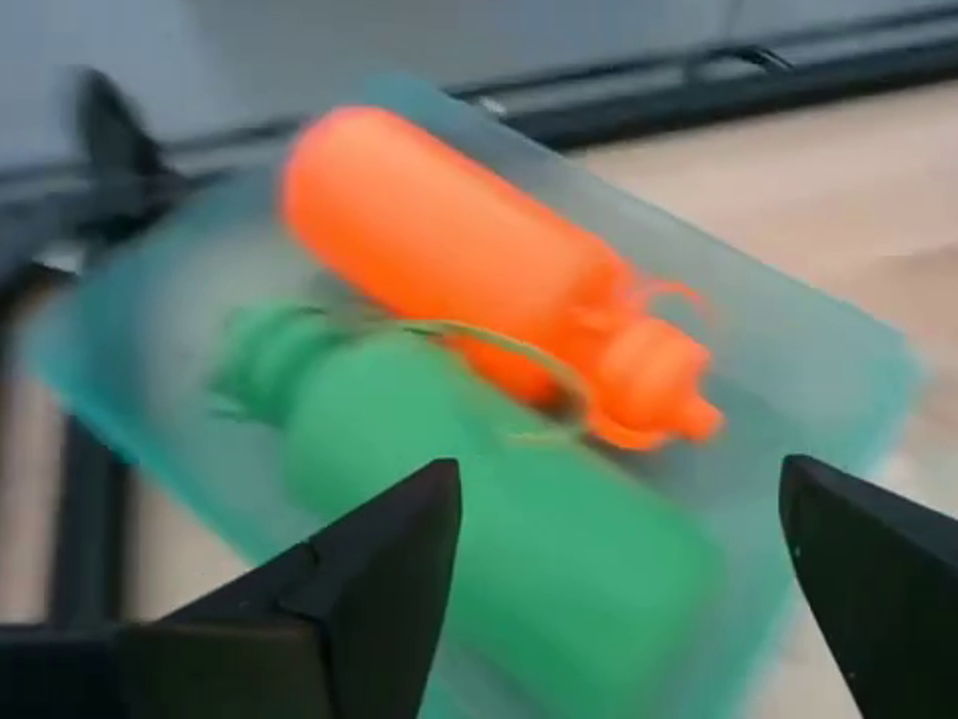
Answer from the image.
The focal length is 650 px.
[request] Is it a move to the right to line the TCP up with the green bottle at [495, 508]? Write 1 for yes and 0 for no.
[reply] 0
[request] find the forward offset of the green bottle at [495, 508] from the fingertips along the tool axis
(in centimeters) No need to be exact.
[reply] 6 cm
